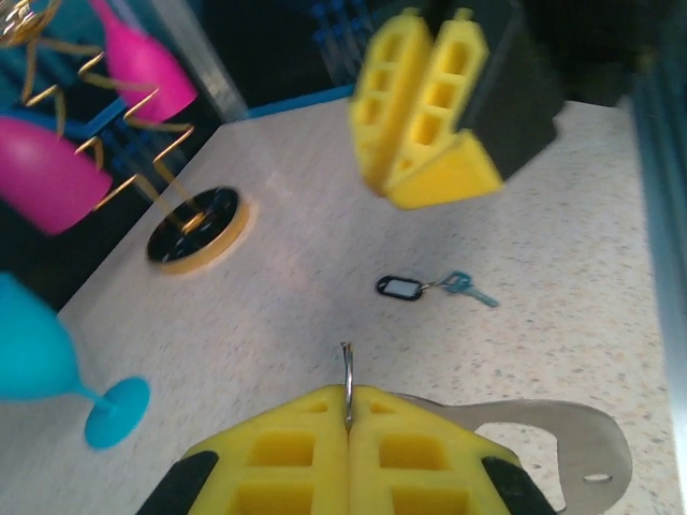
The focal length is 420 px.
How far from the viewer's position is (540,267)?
1.111ft

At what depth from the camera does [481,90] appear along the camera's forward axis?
0.126 metres

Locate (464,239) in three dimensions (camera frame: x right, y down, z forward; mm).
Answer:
(113, -16, 392)

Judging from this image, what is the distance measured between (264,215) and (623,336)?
421 millimetres

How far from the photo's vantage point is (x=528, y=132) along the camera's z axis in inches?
5.78

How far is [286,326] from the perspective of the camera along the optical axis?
1.328 feet

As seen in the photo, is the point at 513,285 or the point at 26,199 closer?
the point at 513,285

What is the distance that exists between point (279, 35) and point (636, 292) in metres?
0.702

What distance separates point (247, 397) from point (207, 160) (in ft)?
1.747

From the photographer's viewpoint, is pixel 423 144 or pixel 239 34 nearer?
pixel 423 144

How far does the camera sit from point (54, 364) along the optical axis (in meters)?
0.335

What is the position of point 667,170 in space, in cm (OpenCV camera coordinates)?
(28.3, -7.6, 36.1)

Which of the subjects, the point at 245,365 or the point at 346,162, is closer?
the point at 245,365

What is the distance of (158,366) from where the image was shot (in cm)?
43.8

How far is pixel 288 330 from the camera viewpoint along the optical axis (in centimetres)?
40.0

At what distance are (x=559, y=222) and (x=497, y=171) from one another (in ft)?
0.832

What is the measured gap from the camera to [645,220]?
332 mm
